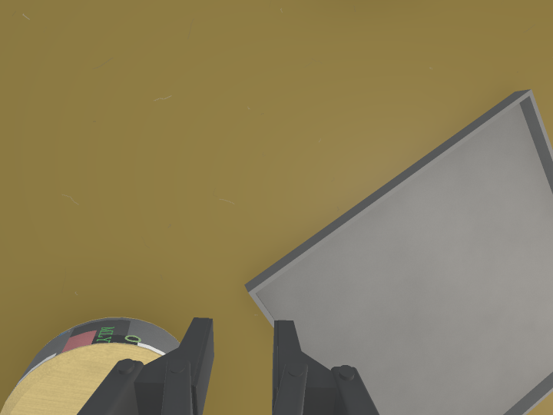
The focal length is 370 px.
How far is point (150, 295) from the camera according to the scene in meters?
0.20

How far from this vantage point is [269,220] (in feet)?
0.68

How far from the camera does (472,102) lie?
230 millimetres

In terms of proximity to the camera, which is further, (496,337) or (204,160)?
(496,337)

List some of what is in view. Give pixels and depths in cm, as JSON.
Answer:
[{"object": "tray", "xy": [437, 276], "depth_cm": 24.1}, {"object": "can", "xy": [84, 363], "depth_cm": 15.8}]

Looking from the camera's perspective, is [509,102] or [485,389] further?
[485,389]

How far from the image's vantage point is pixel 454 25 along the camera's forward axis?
21.8 centimetres

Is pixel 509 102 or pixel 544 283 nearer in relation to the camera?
pixel 509 102

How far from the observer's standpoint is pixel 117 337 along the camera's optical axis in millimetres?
169

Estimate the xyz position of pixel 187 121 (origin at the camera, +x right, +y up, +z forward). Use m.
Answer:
(-0.045, 0.043, 0.187)

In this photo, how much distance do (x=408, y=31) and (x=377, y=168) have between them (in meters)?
0.08

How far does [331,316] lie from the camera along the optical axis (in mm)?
224

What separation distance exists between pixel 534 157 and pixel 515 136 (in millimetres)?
23

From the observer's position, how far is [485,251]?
248 mm

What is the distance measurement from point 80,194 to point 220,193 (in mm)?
68

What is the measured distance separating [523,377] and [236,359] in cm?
22.3

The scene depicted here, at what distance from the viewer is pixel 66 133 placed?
0.17m

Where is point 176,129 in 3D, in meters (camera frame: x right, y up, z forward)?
(-0.051, 0.039, 0.186)
